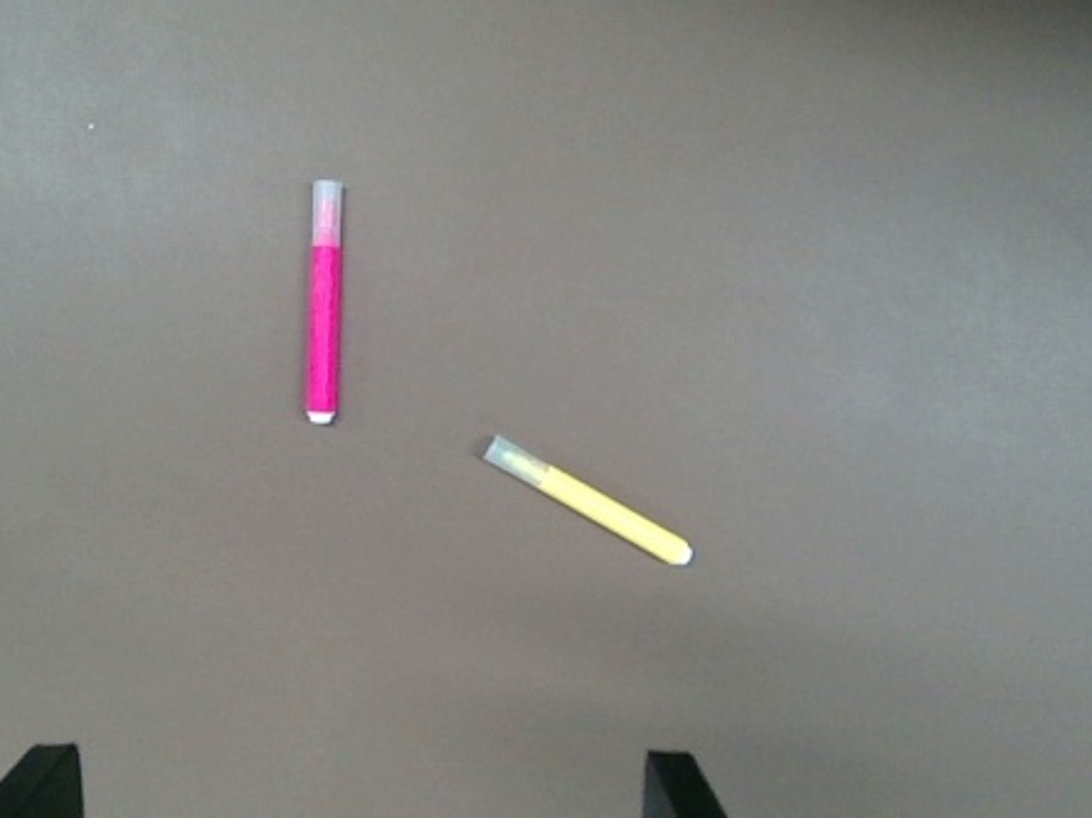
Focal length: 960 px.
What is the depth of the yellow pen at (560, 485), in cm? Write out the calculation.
True size ~ 13.6 cm
Edge pixels: (489, 446), (691, 559)
Size in pixels = sqrt((691 - 489)**2 + (559 - 446)**2) = 231 px
Depth = focal length * true size / size in pixels = 960 * 13.6 / 231 = 56.5 cm
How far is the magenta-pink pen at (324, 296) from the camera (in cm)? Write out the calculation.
True size ~ 13.3 cm
Edge pixels: (321, 422), (328, 181)
Size in pixels = sqrt((328 - 321)**2 + (422 - 181)**2) = 241 px
Depth = focal length * true size / size in pixels = 960 * 13.3 / 241 = 53.0 cm
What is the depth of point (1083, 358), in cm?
55.8
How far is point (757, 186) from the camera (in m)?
0.541
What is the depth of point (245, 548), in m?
0.550
